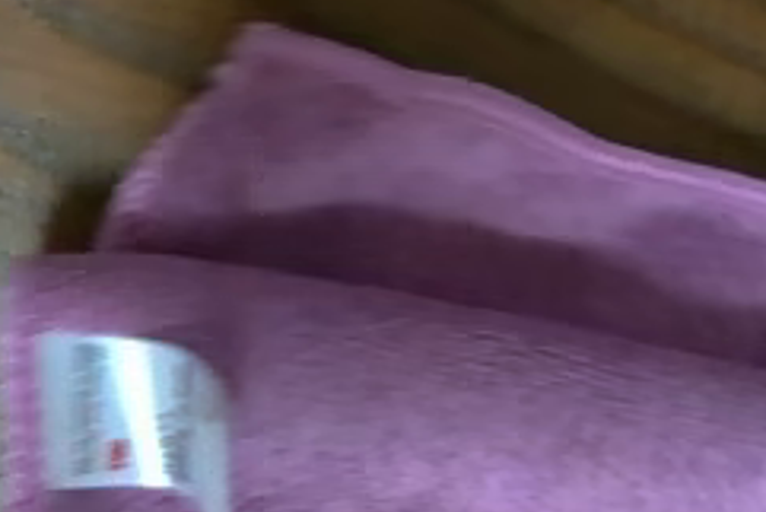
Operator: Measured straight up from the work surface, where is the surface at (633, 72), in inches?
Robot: It's 0.0 inches up.
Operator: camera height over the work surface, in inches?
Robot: It's 6.1 inches up.
